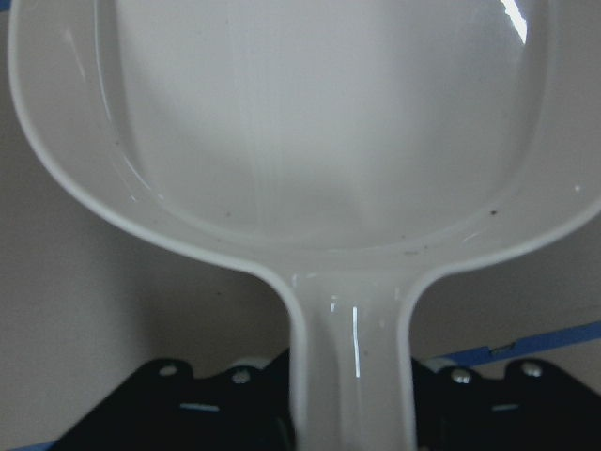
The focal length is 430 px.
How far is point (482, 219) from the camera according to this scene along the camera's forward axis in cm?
18.4

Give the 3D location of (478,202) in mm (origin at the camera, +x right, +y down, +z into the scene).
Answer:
(78, -10, 196)

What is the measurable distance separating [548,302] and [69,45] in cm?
27.1

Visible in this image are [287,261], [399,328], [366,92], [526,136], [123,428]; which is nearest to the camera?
[123,428]

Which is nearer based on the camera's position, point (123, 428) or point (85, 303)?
point (123, 428)

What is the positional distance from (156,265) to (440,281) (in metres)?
0.15

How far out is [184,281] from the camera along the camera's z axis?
232mm

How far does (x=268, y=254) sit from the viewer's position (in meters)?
0.18

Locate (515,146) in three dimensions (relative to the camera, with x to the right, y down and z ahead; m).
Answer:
(0.096, -0.036, 0.197)

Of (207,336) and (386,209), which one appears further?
(207,336)

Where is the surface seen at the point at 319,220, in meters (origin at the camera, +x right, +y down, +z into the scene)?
(0.007, -0.002, 0.211)

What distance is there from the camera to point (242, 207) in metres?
0.21

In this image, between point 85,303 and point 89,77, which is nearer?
point 89,77

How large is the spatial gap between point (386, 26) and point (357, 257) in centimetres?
12.3

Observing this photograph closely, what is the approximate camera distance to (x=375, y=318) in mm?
120

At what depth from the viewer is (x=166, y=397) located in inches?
3.67

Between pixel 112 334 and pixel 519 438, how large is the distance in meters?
0.21

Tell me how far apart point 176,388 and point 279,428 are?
0.081 ft

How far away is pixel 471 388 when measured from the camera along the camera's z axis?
0.10m

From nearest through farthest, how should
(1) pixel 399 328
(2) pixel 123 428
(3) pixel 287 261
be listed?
(2) pixel 123 428, (1) pixel 399 328, (3) pixel 287 261

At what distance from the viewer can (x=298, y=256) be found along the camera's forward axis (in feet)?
0.59

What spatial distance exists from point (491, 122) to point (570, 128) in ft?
0.13

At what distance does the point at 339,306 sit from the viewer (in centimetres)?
12.3
